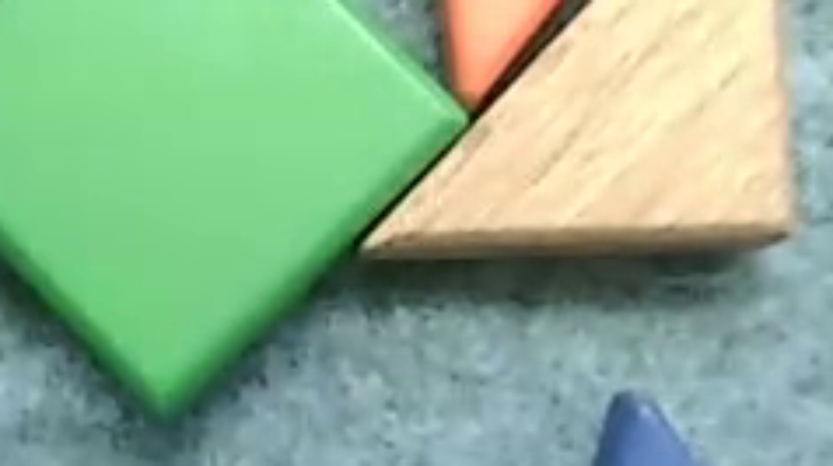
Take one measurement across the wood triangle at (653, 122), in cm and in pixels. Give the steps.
Actual size ≈ 2.4 cm
Opposite edges: (561, 35), (776, 240)
Size in the image = sqrt((776 - 561)^2 + (240 - 35)^2) = 297 px
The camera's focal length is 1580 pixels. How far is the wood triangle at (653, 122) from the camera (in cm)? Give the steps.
Distance = focal length * actual size / size in the image = 1580 * 2.4 / 297 = 12.8 cm
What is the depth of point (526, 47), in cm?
13.0
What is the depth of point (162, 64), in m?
0.128
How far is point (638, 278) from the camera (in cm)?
13.5
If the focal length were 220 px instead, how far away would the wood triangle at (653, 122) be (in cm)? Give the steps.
Distance = focal length * actual size / size in the image = 220 * 2.4 / 297 = 1.8 cm
